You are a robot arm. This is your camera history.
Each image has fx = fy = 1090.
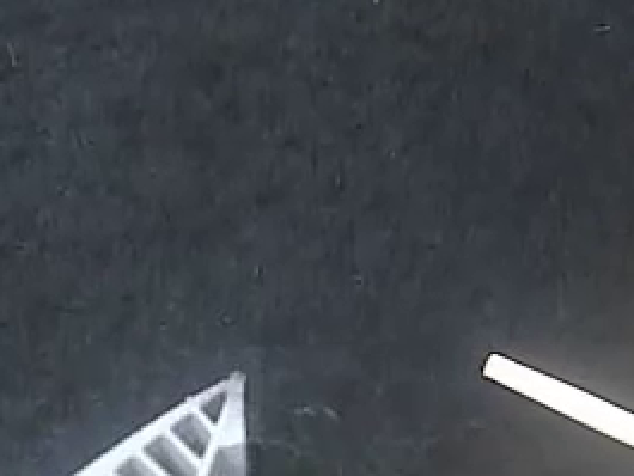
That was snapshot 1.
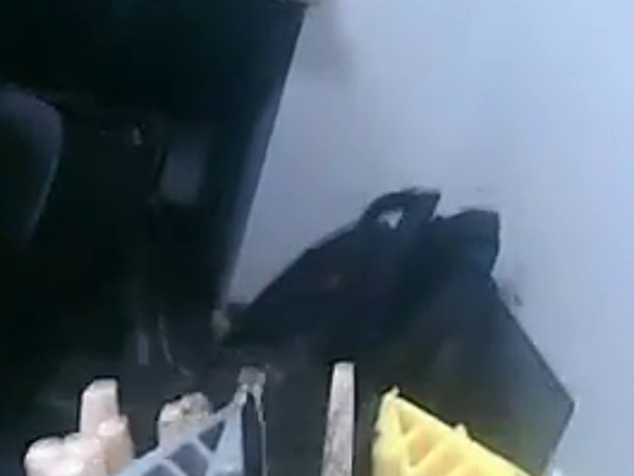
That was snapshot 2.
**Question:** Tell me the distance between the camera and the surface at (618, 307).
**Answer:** 106.5 cm

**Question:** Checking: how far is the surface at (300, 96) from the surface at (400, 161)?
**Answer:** 20.9 cm

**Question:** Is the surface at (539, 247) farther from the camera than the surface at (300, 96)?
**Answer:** no

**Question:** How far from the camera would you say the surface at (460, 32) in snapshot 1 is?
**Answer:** 22.9 cm

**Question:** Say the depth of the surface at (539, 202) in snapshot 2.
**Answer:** 122.6 cm

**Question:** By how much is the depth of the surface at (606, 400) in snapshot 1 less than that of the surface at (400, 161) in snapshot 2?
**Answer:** 135.9 cm

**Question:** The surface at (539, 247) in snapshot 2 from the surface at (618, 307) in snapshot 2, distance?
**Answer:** 17.0 cm

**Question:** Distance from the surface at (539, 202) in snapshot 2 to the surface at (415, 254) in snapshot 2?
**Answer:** 19.7 cm

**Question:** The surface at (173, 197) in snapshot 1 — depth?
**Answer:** 20.9 cm

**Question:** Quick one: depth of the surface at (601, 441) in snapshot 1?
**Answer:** 20.3 cm

